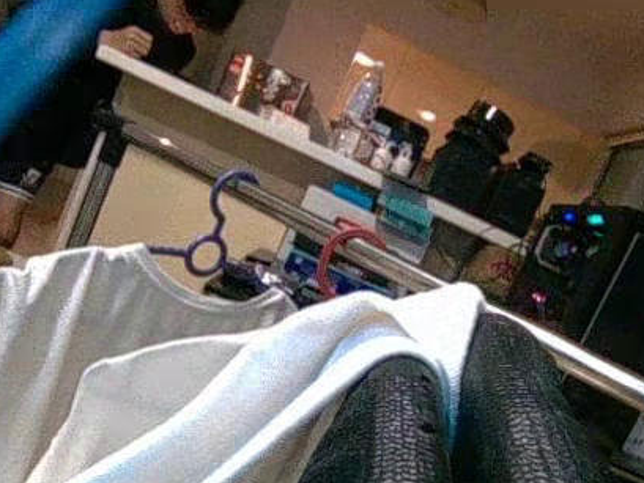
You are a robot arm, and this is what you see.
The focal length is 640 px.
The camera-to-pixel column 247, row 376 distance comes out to 3.8 inches.
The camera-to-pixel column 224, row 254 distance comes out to 24.1 inches.
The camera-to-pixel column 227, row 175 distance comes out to 23.9 inches.
